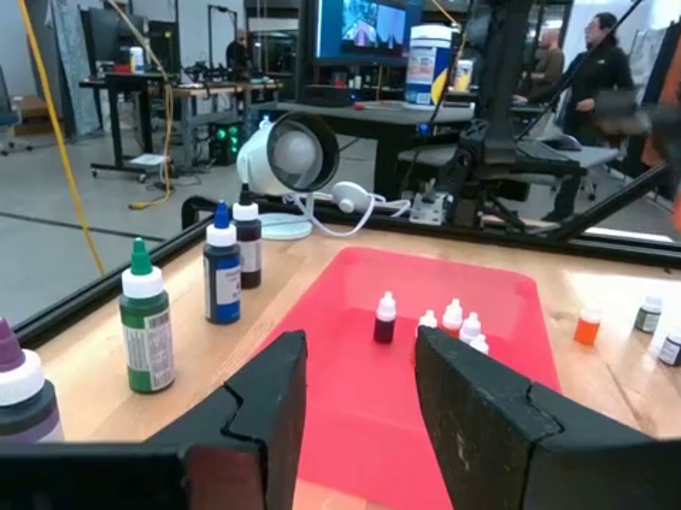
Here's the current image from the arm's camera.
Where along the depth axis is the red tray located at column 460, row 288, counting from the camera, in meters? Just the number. 0.452
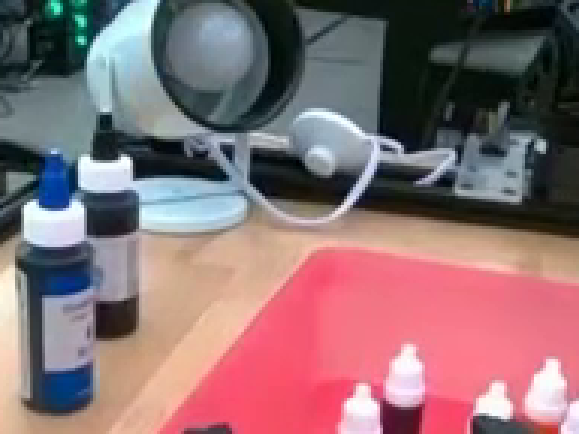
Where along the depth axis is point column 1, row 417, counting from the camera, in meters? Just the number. 0.433
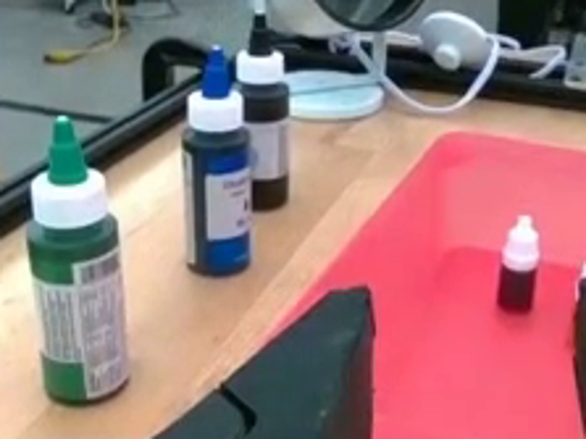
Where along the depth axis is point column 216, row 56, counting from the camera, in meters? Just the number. 0.431
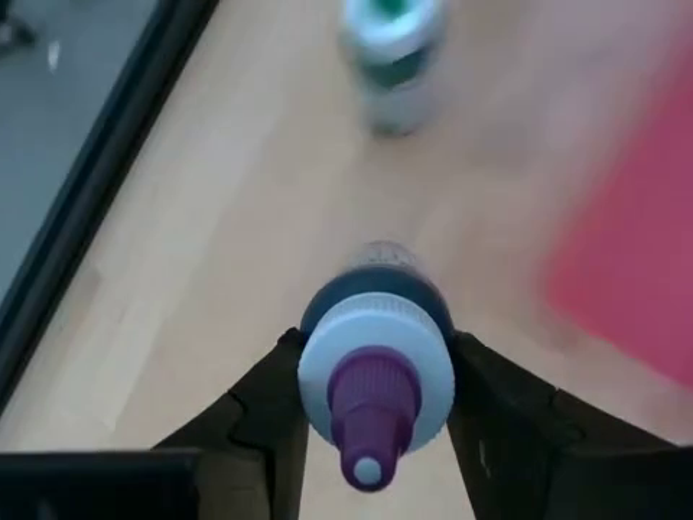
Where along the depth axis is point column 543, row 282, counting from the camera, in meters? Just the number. 0.228
